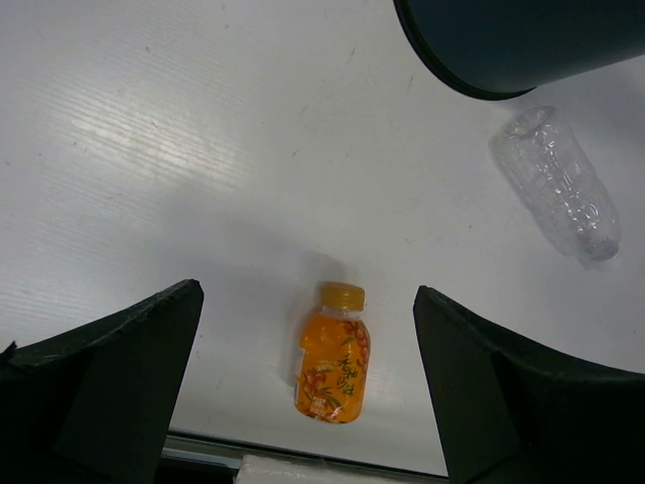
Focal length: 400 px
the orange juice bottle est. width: 6.0 cm
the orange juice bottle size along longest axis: 11.7 cm
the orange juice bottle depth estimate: 33.8 cm
